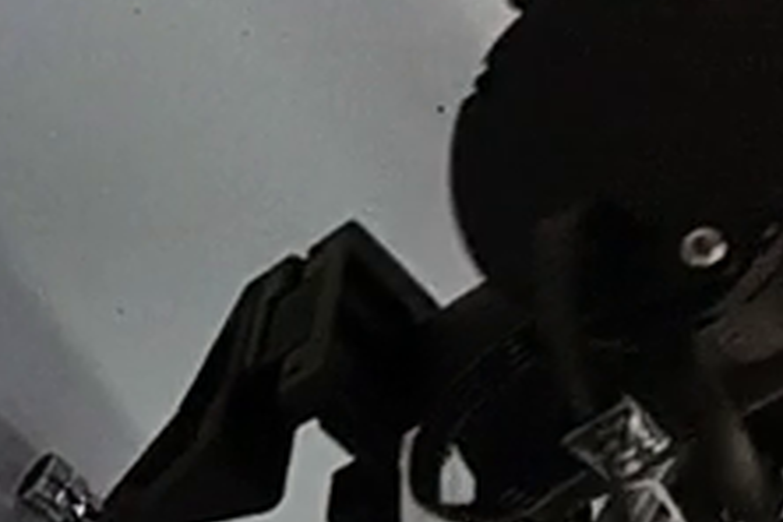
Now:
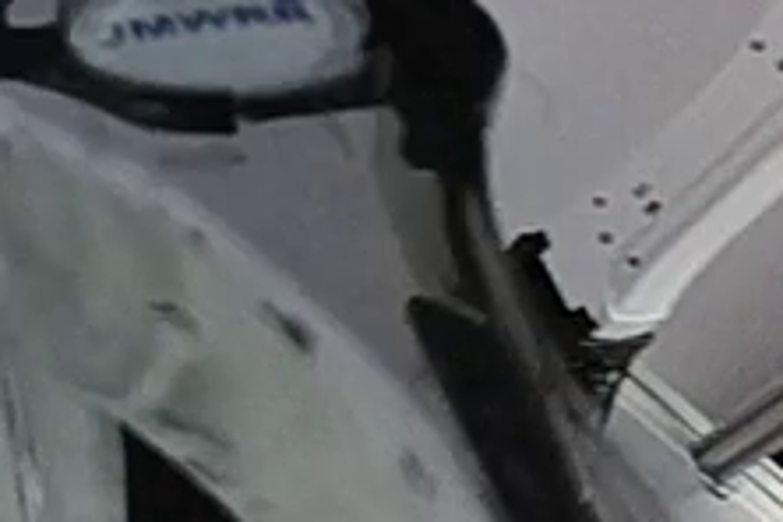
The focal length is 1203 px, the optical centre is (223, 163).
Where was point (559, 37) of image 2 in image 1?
out of view
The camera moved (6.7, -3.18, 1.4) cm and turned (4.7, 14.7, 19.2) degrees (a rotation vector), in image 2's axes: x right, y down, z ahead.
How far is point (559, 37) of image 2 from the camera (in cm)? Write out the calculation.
In image 1: out of view, so can't triangulate
Depth ≈ 72.7 cm
